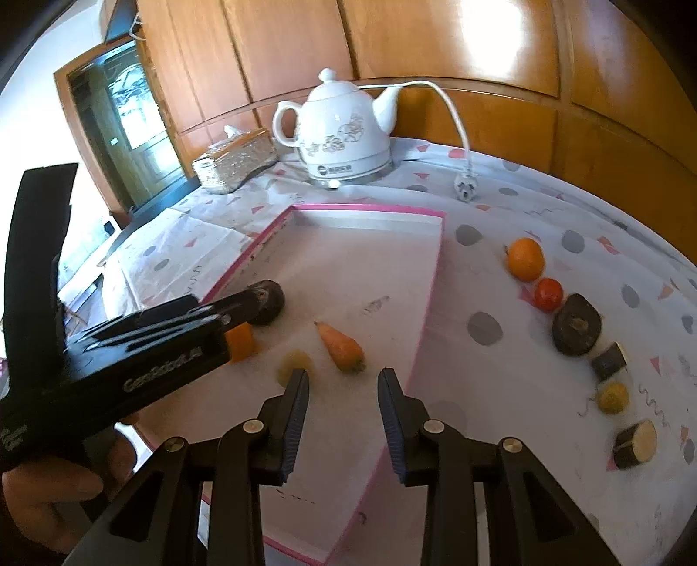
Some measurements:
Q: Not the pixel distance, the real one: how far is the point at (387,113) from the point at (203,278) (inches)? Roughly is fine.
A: I'd say 14 inches.
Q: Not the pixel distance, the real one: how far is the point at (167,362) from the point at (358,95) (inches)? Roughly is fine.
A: I'd say 16 inches.
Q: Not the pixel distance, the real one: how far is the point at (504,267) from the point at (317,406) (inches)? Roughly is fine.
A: I'd say 8 inches.
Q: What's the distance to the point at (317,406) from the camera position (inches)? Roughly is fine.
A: Close to 7 inches.
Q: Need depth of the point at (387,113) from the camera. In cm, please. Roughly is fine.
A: About 32 centimetres from the camera.
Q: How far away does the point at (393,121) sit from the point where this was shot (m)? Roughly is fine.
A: Around 0.34 metres.
